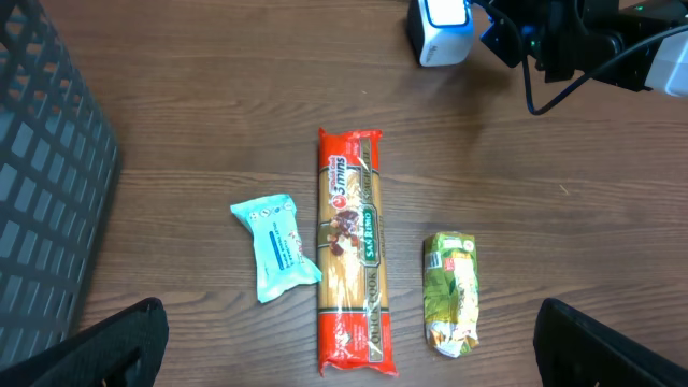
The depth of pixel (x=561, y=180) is 54.1 cm.
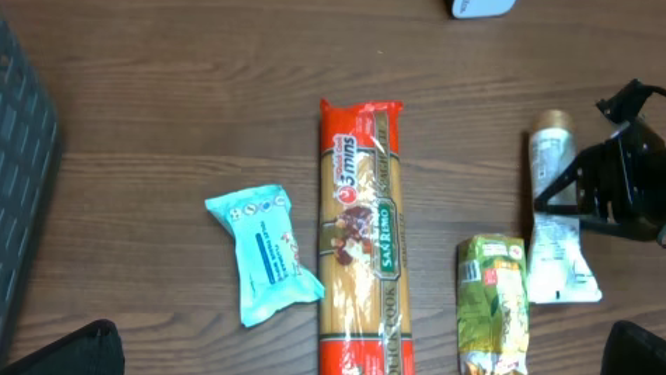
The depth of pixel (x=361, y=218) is 43.3 cm.
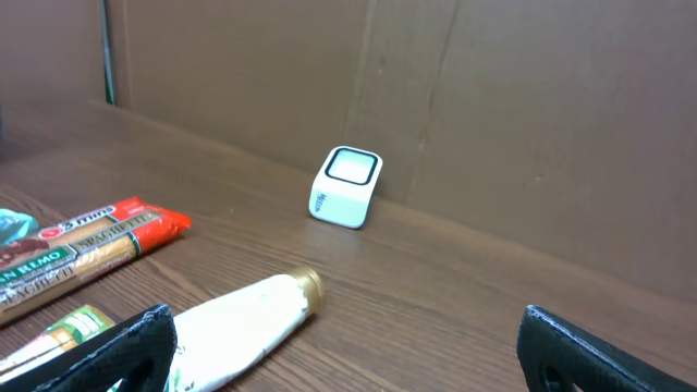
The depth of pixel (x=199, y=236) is 44.8 cm.
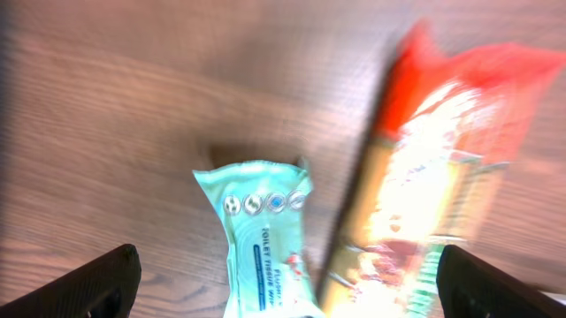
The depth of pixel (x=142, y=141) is 21.4 cm.
